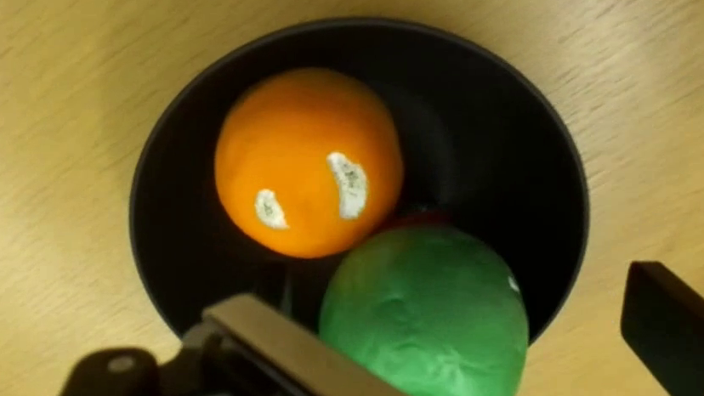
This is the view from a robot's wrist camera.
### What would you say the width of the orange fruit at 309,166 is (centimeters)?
7.0 cm

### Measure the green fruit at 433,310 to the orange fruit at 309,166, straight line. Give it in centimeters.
6.3 cm

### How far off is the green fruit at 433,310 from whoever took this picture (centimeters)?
20.2 cm

